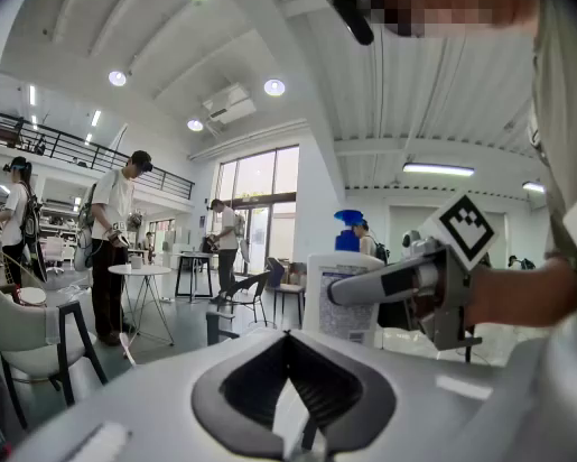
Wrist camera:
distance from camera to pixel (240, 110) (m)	4.59
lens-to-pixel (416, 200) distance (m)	3.60
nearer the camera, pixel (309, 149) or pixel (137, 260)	pixel (137, 260)
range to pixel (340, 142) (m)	2.39
